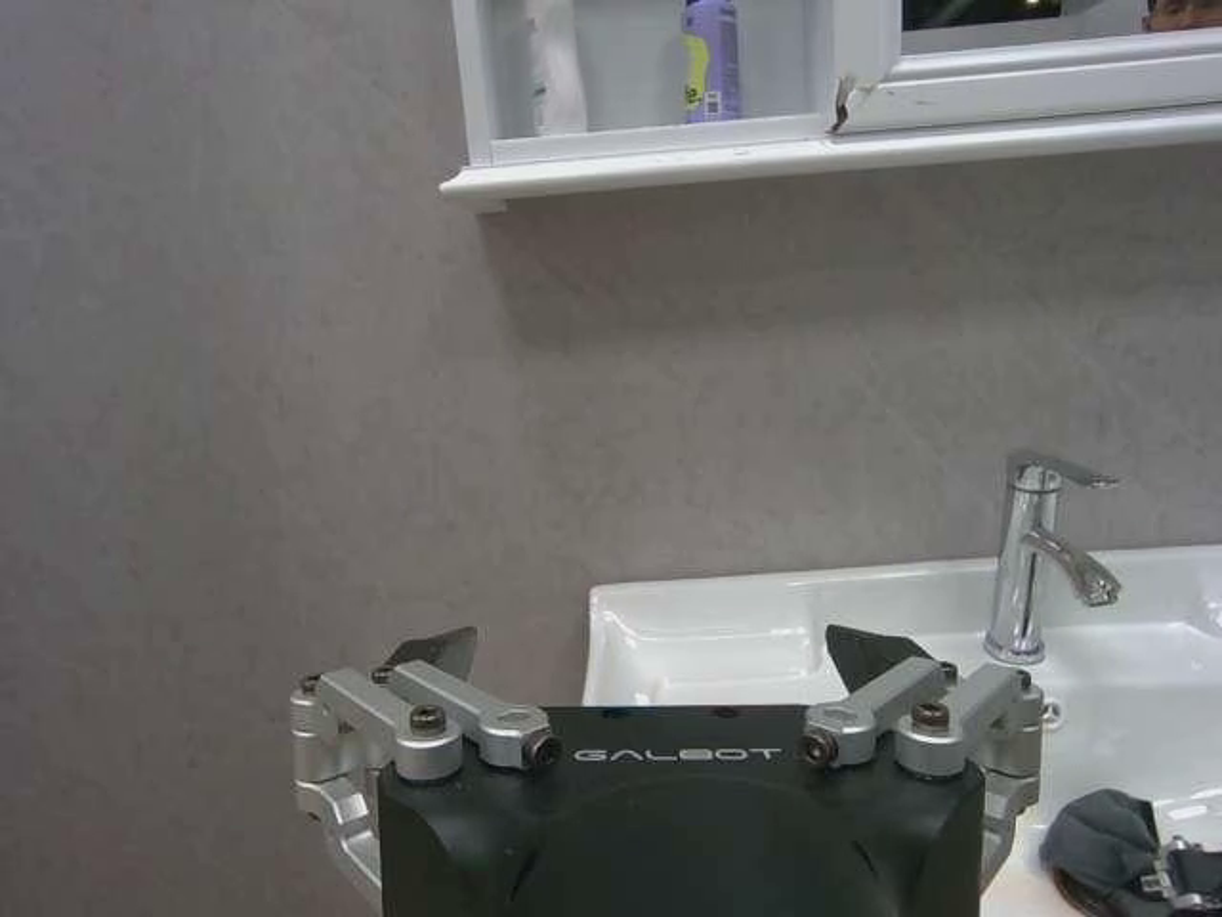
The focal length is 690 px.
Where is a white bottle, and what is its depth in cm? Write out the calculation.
Position in the image: (558, 100)
Edge pixels: (533, 68), (579, 65)
Size in the image = √((579 − 533)² + (68 − 65)²) = 46 px
Physical size ≈ 3.6 cm
Distance = focal length × physical size ÷ size in the image = 690 × 3.6 ÷ 46 = 54.0 cm
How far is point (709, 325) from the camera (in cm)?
63.0
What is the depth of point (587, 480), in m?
0.670
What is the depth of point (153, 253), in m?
0.624
